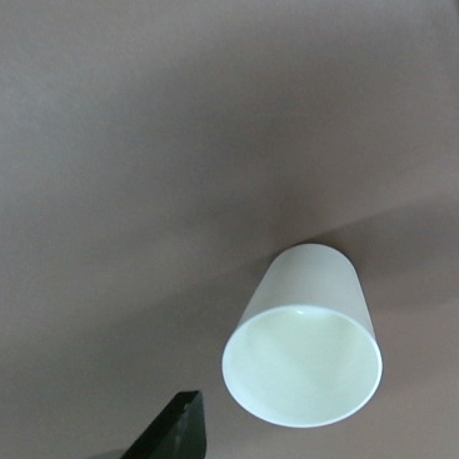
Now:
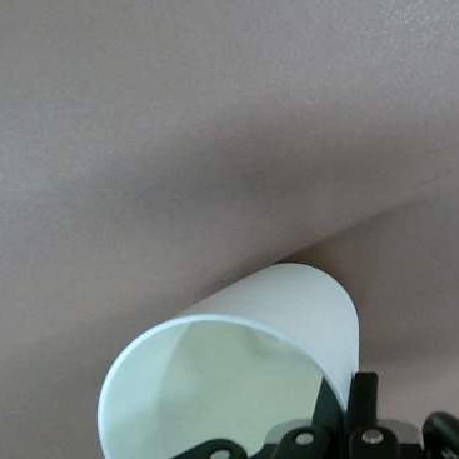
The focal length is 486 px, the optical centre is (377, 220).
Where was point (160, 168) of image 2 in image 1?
[212, 168]
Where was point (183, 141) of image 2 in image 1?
[227, 149]
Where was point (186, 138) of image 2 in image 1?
[230, 146]
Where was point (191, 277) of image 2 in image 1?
[237, 243]
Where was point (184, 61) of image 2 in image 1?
[226, 92]
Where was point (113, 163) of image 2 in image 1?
[177, 165]
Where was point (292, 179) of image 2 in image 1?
[307, 172]
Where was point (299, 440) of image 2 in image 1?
on the gripper
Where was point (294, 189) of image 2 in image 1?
[309, 179]
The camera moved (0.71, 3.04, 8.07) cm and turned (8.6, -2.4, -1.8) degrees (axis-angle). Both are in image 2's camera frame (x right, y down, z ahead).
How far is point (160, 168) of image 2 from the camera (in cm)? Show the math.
In image 1: (212, 168)
Lens distortion: small
With the camera's turn undone = (212, 168) rotated by (-8.6, 2.4, 1.8) degrees = (236, 237)
Parallax in x = 236 - 160 = 76 px
Pixels from centre = 236 - 377 = -141 px
Depth = (focal length × move right - pixels from centre × move ahead) / parallax = (486 × 0.71 - (-141) × 8.07) / 76 = (345.06 - (-1137.87)) / 76 = 1482.93 / 76 = 19.5 cm
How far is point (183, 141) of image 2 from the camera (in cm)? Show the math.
In image 1: (227, 149)
Lens distortion: small
With the camera's turn undone = (227, 149) rotated by (-8.6, 2.4, 1.8) degrees = (252, 219)
Parallax in y = 219 - 141 = 78 px
Pixels from centre = 219 - 220 = -1 px
Depth = (focal length × move down - pixels from centre × move ahead) / parallax = (486 × 3.04 - (-1) × 8.07) / 78 = (1477.44 - (-8.07)) / 78 = 1485.51 / 78 = 19.0 cm
